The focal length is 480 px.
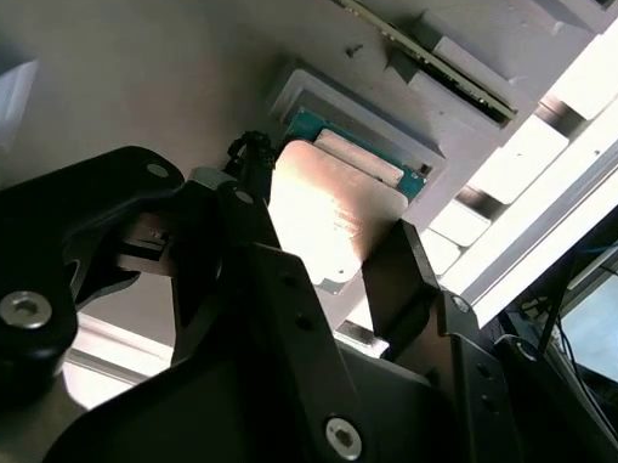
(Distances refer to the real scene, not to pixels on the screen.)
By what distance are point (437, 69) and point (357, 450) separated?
0.329ft

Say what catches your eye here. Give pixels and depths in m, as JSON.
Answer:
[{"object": "cpu", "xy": [332, 207], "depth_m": 0.148}]

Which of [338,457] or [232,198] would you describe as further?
[232,198]

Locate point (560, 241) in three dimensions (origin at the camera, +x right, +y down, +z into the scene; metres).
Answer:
(0.102, 0.004, 0.197)

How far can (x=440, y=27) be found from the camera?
143 mm

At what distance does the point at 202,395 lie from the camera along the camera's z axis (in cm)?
7.0

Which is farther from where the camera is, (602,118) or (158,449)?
(602,118)

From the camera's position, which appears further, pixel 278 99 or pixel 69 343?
pixel 278 99

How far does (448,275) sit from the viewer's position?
0.20 metres

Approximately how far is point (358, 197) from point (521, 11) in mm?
72

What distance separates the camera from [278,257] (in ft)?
0.32

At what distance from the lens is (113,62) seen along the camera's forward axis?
5.70 inches

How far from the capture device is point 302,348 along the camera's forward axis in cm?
7.7

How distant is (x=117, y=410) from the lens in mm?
63

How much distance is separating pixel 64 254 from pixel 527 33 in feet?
0.46

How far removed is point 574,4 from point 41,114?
157 mm

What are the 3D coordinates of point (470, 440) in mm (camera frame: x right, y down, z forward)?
(26, 33, 77)

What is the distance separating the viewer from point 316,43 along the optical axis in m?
0.14
